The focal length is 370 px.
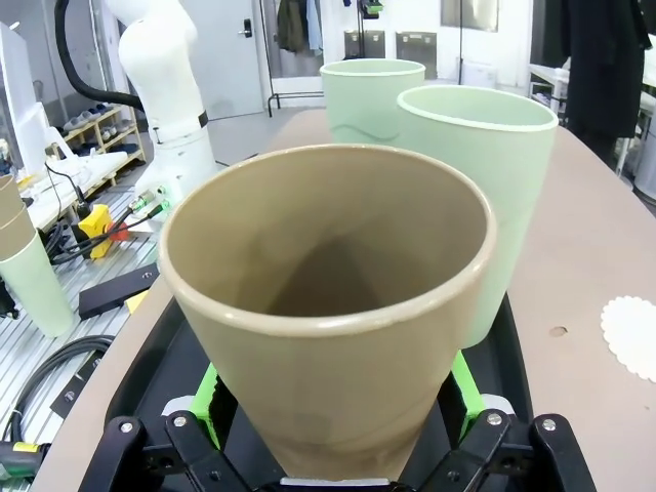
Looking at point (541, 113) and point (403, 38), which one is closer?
point (541, 113)

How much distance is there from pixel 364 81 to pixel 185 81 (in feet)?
1.419

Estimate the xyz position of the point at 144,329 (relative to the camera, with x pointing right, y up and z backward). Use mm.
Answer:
(-150, -57, -271)

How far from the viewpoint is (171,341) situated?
26.2cm

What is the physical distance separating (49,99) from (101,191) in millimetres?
946

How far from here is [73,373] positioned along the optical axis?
40.6 centimetres

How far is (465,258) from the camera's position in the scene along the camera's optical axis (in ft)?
0.309

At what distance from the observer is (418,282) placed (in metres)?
0.124

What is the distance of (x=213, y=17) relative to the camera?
3.193 m

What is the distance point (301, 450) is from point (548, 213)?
0.397 metres

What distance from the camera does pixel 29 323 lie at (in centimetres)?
48.3

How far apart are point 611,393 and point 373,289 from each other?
0.675ft

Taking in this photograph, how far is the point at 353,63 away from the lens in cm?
30.1

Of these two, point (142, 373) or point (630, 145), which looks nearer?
point (142, 373)

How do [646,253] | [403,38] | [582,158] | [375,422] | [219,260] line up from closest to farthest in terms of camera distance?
[375,422] → [219,260] → [646,253] → [582,158] → [403,38]

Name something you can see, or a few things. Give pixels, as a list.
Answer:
- brown cup (329, 308)

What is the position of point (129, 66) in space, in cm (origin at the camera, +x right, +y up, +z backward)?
(-30.9, 29.8, -46.0)

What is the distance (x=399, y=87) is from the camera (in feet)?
0.813
